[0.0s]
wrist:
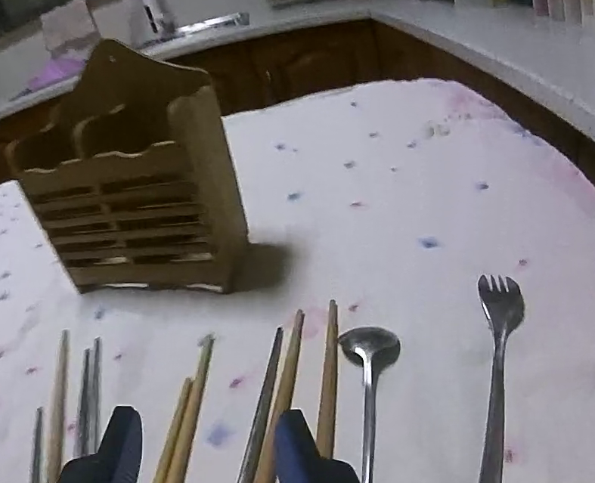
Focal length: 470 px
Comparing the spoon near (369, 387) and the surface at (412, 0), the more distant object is the surface at (412, 0).
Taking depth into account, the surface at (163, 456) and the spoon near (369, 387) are 0.114 m apart.
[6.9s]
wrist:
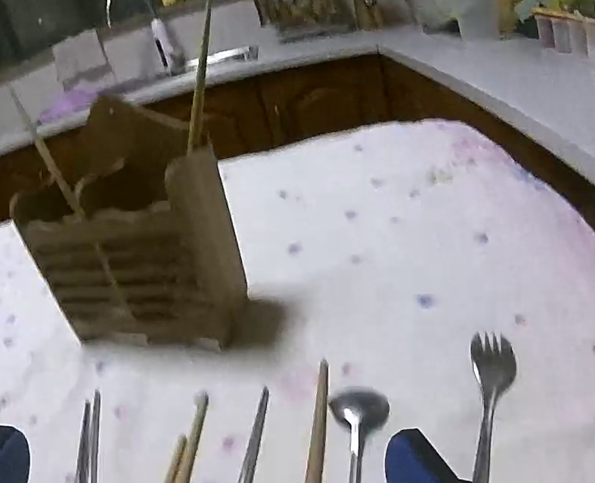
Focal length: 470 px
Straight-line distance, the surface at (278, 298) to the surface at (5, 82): 1.931 m.
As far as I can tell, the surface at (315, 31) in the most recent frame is 1.547 m from the camera.
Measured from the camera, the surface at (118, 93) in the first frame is 0.316 m away.
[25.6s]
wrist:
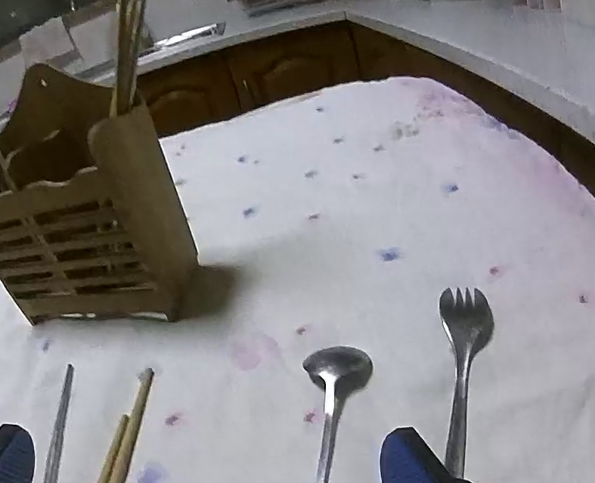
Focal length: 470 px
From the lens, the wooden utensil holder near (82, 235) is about 0.271 m away.
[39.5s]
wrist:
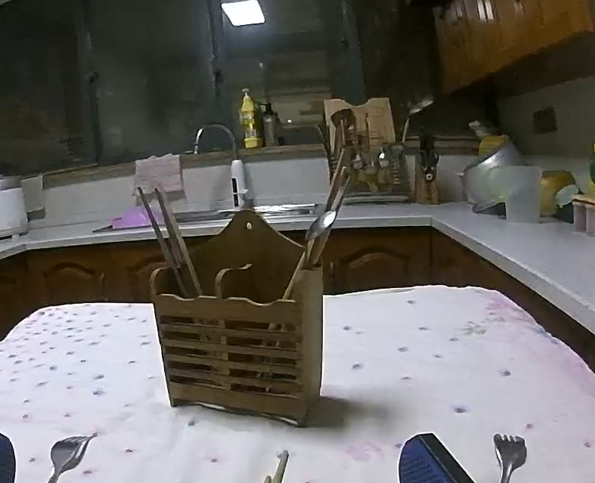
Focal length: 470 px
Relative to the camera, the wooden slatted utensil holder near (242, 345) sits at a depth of 0.397 m.
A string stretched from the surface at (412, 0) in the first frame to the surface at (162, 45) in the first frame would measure 0.770 m.
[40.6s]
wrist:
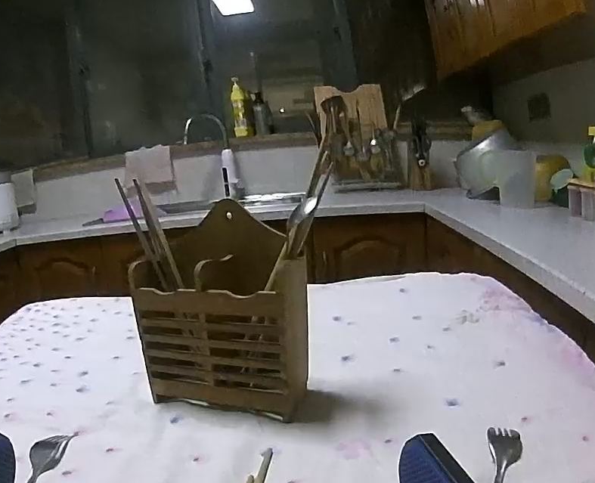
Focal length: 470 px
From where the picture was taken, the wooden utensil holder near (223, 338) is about 0.380 m away.
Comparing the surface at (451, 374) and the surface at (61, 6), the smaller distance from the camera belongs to the surface at (451, 374).
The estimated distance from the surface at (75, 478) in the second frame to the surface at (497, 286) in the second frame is 0.320 m.
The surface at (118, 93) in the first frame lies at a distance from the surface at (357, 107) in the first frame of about 0.334 m.
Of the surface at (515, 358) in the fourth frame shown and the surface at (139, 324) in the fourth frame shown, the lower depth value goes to the surface at (515, 358) in the fourth frame shown.
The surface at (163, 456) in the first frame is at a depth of 0.214 m.
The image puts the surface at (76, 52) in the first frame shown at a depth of 1.623 m.
